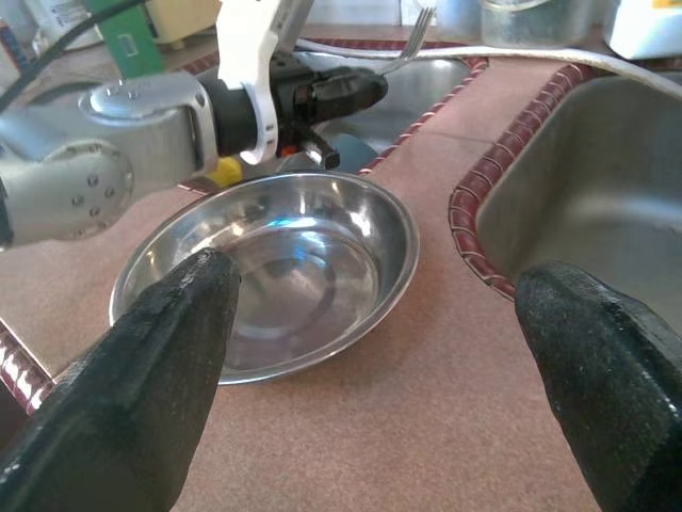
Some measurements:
Tell me how far into the scene the bowl located at (271, 272) sits, measured from the camera. Measure in centimetres. Answer in JSON.
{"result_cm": 23.8}
Which is the far one, the spot at (609, 217) or the spot at (665, 358)? Answer in JSON.
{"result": "spot at (609, 217)"}
What's the camera depth reading for the spot at (383, 91)? Measure in centimetres. Answer in JSON.
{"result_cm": 31.6}
which is deeper the spot at (623, 397) or the spot at (290, 262)
Answer in JSON.
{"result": "spot at (290, 262)"}
Work out whether the spot at (675, 70) or the spot at (355, 333) is the more distant one. Answer in JSON.
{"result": "spot at (675, 70)"}
Report the point-to-point distance between the bowl located at (271, 272) and the spot at (675, 70). Measure in centimetres. Answer in JSON.
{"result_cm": 38.8}
What's the 3D distance the spot at (609, 217) to the spot at (383, 91)? Measure in centimetres. Answer in JSON.
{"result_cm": 29.0}
How far would I have to move to get from the spot at (355, 333) to the spot at (623, 397) in a straight line? Measure in centimetres. Answer in JSON.
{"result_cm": 10.3}
